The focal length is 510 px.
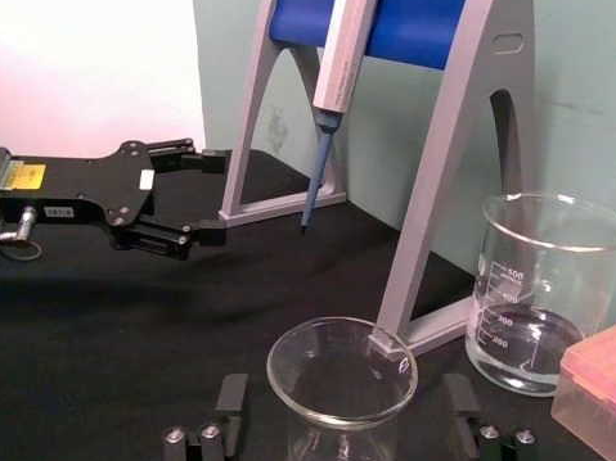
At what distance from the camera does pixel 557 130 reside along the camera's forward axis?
0.38m

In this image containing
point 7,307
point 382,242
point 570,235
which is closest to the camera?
point 570,235

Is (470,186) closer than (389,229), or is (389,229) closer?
(470,186)

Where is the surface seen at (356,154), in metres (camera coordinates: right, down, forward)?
(0.060, -0.093, 0.619)

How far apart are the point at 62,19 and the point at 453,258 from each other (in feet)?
2.68

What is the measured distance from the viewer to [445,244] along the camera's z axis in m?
0.51

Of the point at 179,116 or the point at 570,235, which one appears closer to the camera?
the point at 570,235

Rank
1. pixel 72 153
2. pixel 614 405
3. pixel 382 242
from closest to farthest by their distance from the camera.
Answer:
pixel 614 405 < pixel 382 242 < pixel 72 153

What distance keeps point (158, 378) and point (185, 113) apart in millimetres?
811

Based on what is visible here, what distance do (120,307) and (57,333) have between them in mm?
51

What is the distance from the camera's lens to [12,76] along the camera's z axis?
914 mm

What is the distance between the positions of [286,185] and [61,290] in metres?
0.34

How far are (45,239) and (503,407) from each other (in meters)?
0.47

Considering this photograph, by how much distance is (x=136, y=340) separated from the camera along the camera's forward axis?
0.39 metres

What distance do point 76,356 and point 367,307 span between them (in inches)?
9.07

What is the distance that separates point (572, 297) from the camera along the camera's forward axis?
0.30m

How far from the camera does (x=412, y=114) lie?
52.0 centimetres

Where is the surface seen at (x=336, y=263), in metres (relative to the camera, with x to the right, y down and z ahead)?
(0.029, 0.033, 0.504)

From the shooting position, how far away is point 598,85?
1.131ft

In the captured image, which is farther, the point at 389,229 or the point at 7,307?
the point at 389,229

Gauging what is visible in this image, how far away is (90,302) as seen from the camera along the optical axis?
1.436 ft

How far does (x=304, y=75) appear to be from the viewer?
57.0cm

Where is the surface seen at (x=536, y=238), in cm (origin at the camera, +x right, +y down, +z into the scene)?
(16.5, 0.6, 36.0)
